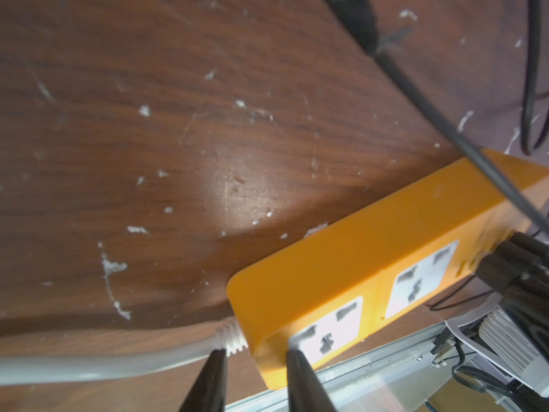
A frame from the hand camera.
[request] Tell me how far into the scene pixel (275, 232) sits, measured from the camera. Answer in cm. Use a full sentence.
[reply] The camera is separated from pixel (275, 232) by 10 centimetres.
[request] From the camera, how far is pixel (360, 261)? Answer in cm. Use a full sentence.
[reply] Pixel (360, 261) appears at a camera distance of 9 centimetres.
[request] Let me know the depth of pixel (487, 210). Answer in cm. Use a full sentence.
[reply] Pixel (487, 210) sits 11 centimetres from the camera.
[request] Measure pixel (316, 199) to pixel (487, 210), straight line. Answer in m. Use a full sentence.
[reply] The Euclidean distance from pixel (316, 199) to pixel (487, 210) measures 0.07 metres.
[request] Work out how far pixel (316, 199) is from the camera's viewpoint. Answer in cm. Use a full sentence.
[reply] The z-distance from the camera to pixel (316, 199) is 10 centimetres.
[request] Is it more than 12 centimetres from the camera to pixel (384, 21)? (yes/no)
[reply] no
